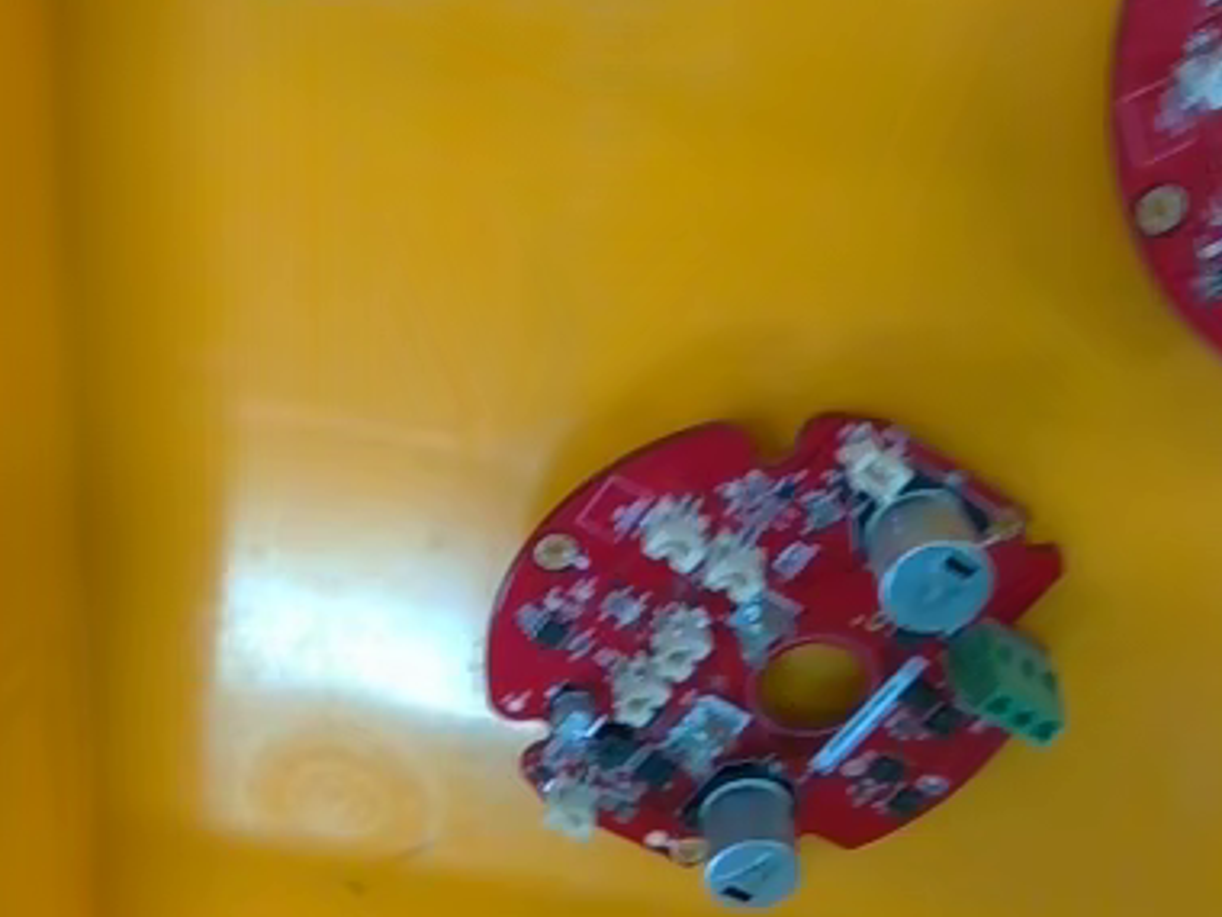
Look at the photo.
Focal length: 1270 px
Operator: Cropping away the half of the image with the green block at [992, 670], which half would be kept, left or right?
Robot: Left
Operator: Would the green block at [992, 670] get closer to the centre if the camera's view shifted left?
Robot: No
